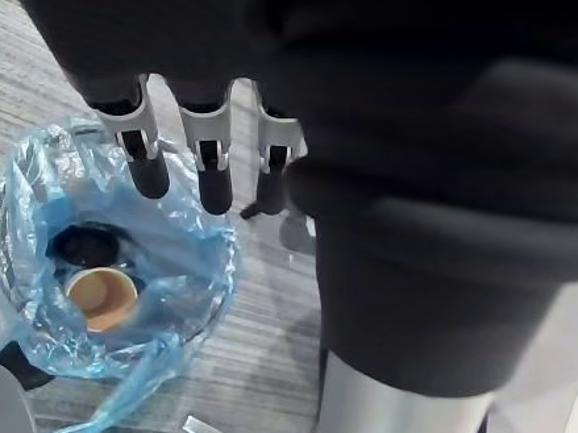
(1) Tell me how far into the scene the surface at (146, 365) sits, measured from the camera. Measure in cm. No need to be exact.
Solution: about 39 cm
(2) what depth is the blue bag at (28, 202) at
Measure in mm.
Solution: about 329 mm
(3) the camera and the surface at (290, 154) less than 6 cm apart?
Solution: nope
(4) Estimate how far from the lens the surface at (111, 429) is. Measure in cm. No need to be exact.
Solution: about 52 cm
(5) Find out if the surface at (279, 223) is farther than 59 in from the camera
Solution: nope
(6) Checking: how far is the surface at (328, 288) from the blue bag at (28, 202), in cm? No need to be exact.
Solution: about 35 cm
